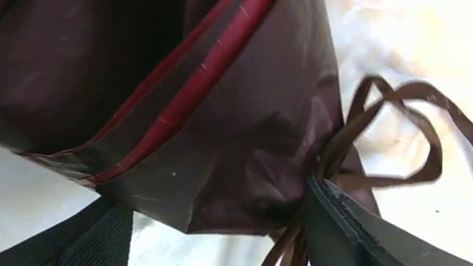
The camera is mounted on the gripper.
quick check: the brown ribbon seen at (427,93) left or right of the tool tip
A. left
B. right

B. right

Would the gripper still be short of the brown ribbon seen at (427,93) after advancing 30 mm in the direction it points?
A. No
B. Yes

B. Yes

